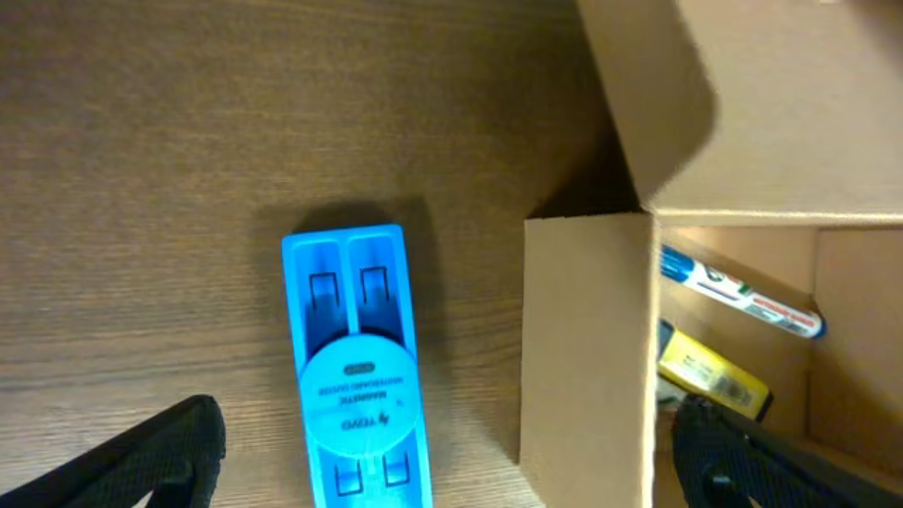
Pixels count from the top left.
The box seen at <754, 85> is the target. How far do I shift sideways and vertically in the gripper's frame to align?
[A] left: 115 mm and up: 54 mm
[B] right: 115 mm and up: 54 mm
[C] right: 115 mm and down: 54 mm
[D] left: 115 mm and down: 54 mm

B

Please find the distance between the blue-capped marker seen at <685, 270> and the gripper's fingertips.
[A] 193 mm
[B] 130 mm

A

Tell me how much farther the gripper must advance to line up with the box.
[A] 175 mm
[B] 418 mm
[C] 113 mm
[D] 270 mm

C

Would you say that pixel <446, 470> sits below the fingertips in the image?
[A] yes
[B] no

A

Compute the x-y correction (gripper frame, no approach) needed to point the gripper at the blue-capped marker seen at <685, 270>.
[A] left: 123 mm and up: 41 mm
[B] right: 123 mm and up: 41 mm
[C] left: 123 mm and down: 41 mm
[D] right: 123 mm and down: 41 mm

D

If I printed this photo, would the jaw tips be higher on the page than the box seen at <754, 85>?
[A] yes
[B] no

B

